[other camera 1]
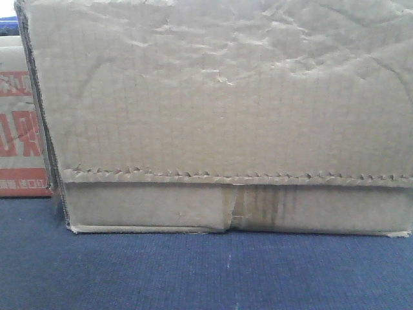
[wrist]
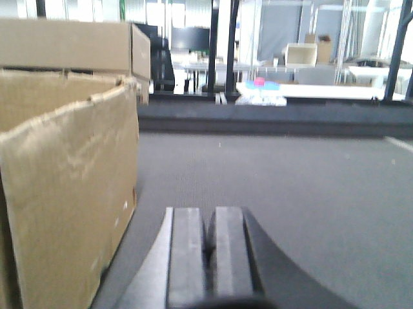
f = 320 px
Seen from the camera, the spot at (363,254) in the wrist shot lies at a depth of 0.398 m.
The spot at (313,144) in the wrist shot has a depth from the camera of 0.884 m.
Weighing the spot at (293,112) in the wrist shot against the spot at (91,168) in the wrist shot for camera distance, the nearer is the spot at (91,168) in the wrist shot.
